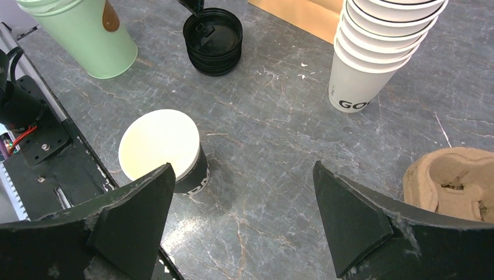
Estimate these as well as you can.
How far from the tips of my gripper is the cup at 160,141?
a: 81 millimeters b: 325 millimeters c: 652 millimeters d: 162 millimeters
d
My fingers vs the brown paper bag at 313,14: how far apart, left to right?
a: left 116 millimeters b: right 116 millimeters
b
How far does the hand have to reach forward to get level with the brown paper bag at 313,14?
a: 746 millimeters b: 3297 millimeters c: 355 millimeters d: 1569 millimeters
c
